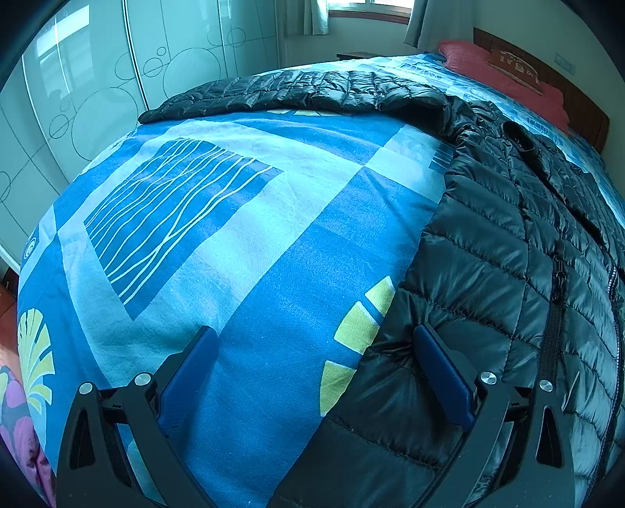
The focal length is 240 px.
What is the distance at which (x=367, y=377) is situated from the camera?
9.3cm

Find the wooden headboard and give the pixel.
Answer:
[578,98]

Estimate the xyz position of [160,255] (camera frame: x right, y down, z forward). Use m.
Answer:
(-0.099, -0.003, 0.130)

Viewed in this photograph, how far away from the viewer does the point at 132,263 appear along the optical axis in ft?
0.41

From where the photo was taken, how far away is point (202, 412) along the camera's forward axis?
8.4 centimetres

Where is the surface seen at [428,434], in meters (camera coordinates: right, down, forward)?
(0.046, 0.071, 0.071)

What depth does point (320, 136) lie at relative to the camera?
199 millimetres

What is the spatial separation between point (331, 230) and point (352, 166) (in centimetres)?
6.9

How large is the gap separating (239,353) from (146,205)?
5.85 inches

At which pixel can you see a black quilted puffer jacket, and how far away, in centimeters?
[508,242], 11.8 centimeters

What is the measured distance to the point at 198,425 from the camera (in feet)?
0.26

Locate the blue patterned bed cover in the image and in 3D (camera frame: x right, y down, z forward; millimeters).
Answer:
(242, 242), at (-42, -11, 135)

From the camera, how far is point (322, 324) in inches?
4.37

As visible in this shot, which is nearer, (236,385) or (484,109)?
(236,385)

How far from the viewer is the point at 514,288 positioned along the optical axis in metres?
0.10

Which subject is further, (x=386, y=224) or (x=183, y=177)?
(x=183, y=177)

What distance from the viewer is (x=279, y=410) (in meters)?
0.09

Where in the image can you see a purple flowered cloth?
(20, 430)

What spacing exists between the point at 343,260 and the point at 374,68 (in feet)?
2.12

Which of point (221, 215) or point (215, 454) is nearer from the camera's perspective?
point (215, 454)

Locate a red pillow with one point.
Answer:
(501, 77)

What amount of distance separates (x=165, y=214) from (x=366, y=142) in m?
0.18
